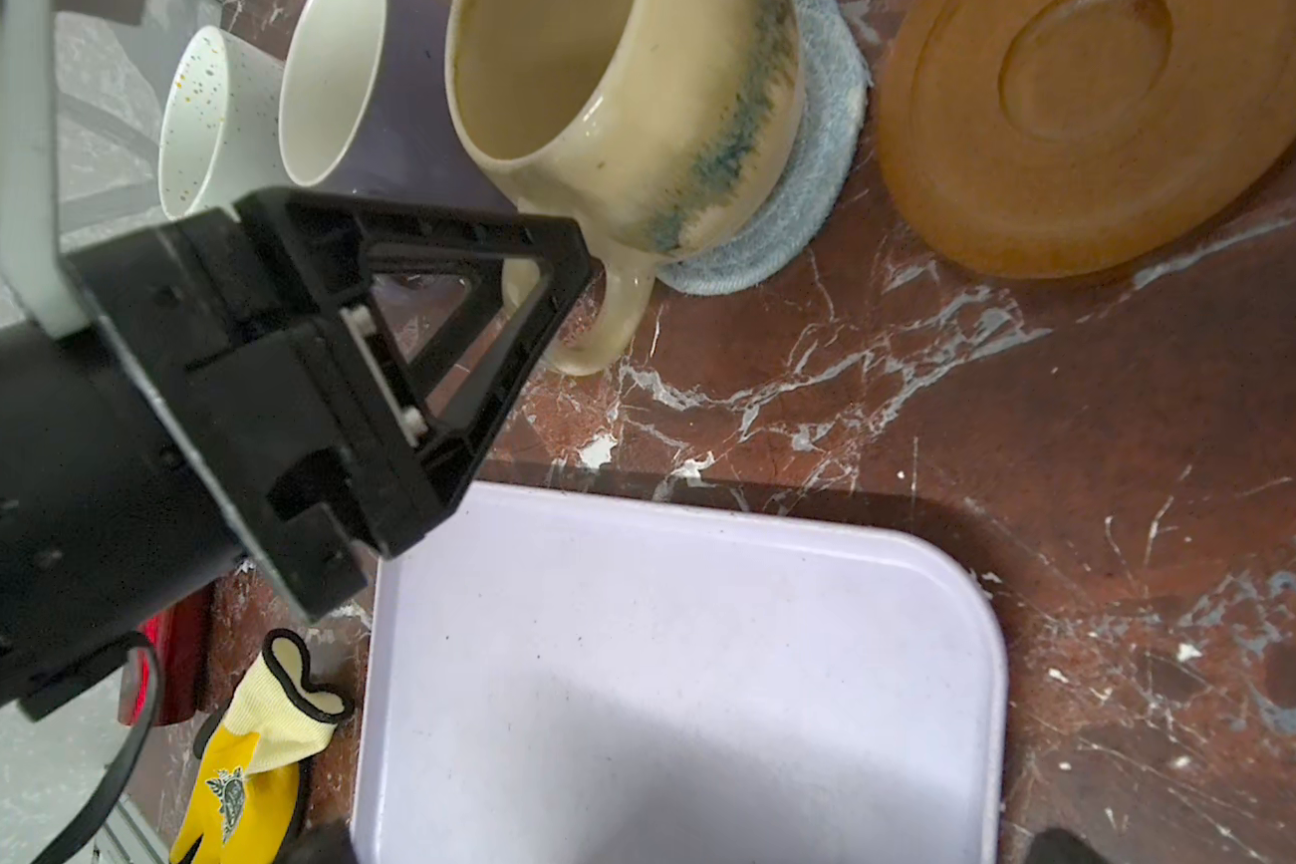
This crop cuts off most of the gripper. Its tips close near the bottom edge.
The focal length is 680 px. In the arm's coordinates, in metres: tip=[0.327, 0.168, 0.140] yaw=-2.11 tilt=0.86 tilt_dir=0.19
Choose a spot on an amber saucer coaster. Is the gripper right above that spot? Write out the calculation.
Amber saucer coaster: pixel (1118, 50)
Going straight down, the gripper lands at: (942, 707)
Error right in the picture ≈ 0.057 m
Error up in the picture ≈ 0.164 m
Picture right, in the arm's axes = (cos(yaw), sin(yaw)) = (cos(-2.11), sin(-2.11)) = (-0.513, -0.858)
Picture up, in the arm's axes = (-sin(yaw), cos(yaw)) = (0.858, -0.513)
Move = error right × picture right + error up × picture up = 0.057 × (-0.513, -0.858) + 0.164 × (0.858, -0.513) = (0.111, -0.133) m
New position = tip + move = (0.327, 0.168) + (0.111, -0.133) = (0.438, 0.035) m
Distance to move = √(0.111² + (-0.133)²) = 0.173 m
Lined up (within 0.02 m)? 0.173 ≥ 0.02, so no
